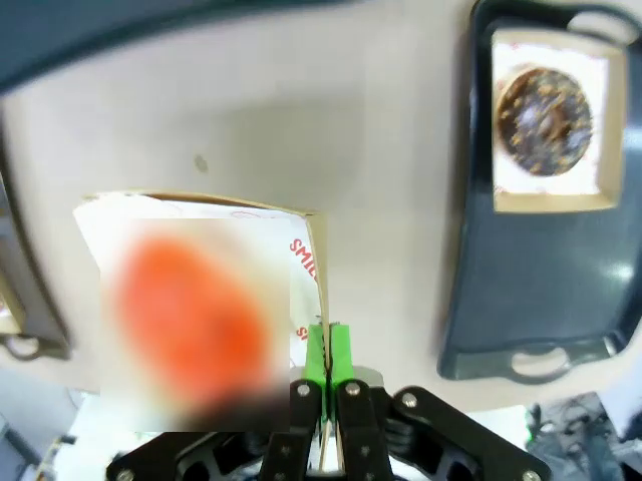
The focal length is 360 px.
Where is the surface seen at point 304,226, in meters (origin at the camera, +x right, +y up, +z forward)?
(-0.007, 0.008, 0.136)

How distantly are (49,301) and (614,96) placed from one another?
0.686m

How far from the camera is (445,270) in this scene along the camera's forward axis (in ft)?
1.127

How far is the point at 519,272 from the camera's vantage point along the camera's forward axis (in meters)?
0.335

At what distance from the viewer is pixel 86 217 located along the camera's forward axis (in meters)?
0.147

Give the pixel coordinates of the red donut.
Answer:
[192, 319]

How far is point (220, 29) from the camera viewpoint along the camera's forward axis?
249 millimetres

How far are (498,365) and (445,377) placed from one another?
73 millimetres

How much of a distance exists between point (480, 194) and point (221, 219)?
24.6cm

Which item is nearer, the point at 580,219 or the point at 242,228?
the point at 242,228

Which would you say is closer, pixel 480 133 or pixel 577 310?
pixel 480 133

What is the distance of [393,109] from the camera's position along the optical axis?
0.276 meters

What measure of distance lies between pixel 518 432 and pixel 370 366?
406mm

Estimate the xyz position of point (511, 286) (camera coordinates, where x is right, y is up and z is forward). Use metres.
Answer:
(0.197, -0.038, 0.343)

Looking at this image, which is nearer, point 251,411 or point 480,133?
point 251,411

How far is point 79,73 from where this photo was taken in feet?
0.864

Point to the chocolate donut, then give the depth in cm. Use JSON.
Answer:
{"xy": [544, 114], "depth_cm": 22.8}

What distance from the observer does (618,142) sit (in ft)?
0.771

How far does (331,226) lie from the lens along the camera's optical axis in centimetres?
32.9
